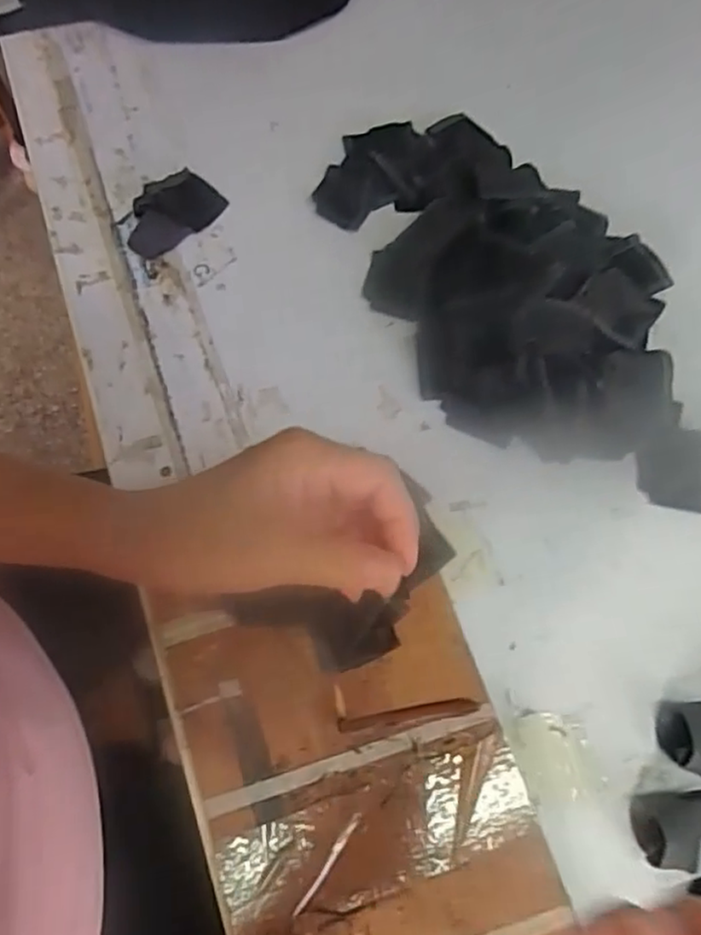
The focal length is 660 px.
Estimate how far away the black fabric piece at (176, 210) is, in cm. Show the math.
Edges: (127, 246), (217, 189)
Actual span ~ 8.3 cm
Span in pixels = sqrt((217 - 127)**2 + (246 - 189)**2) = 107 px
Distance from the camera = focal length * actual span / span in pixels = 660 * 8.3 / 107 = 51.2 cm
